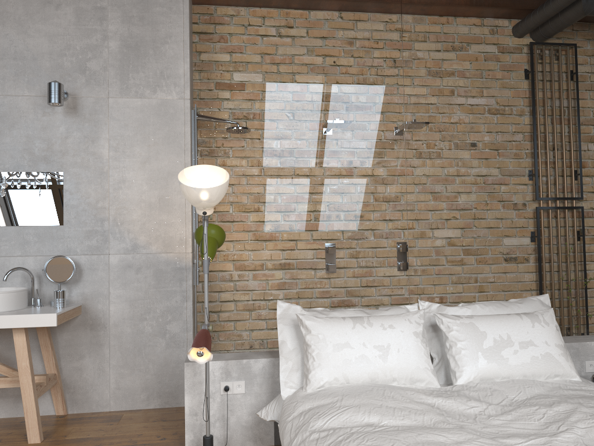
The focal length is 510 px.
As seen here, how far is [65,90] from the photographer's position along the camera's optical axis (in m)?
3.64

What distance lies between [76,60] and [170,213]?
4.21ft

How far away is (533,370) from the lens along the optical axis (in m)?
2.72

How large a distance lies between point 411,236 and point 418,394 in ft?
3.83

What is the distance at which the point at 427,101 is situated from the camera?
11.1 ft

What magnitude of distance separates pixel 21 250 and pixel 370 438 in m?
2.81

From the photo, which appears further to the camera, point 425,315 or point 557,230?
point 557,230

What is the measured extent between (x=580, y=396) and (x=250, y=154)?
2187 mm

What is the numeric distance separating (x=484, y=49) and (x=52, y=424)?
3.80 metres

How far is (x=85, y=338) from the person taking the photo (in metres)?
3.62

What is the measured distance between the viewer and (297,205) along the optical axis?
3.24 m

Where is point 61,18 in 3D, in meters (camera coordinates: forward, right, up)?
(3.69, -1.69, 1.47)

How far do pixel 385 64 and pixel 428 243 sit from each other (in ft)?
3.95

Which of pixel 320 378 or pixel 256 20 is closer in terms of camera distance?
pixel 320 378

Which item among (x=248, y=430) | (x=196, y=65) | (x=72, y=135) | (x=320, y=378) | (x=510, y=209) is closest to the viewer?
(x=320, y=378)

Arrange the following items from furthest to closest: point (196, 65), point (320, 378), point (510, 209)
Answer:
point (510, 209) > point (196, 65) > point (320, 378)

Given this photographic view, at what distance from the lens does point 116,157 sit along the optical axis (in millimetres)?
3705

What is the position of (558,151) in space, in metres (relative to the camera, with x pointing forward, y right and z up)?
(3.51, 1.79, 0.48)

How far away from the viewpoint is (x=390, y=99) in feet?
11.0

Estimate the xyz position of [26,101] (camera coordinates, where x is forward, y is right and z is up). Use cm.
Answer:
(363, -191, 86)

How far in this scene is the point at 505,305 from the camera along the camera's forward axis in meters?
3.10

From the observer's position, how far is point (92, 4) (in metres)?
3.73
